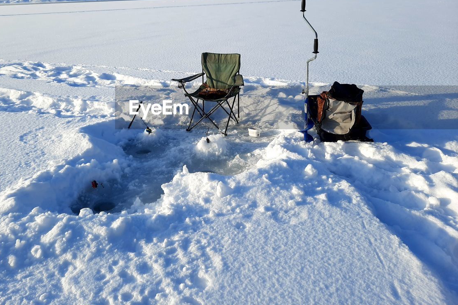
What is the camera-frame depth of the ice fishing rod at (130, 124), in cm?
353.3
